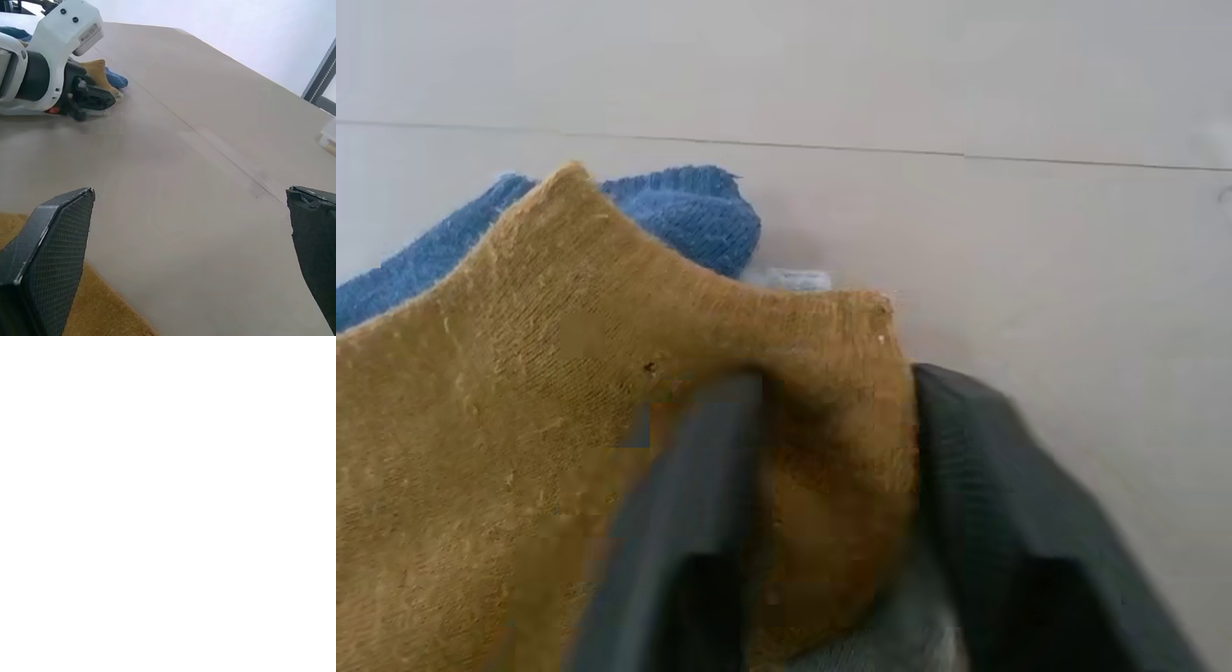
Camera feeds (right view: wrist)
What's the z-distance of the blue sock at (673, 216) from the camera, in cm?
Approximately 12.3 centimeters

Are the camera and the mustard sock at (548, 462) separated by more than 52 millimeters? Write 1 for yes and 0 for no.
1

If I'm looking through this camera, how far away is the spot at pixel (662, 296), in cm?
Approximately 9.0 centimeters

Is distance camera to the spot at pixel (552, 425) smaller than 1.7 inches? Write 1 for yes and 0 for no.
0

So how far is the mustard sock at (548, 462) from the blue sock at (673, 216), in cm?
Approximately 6.0 centimeters

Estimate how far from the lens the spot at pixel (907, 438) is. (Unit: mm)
Approximately 81 millimeters

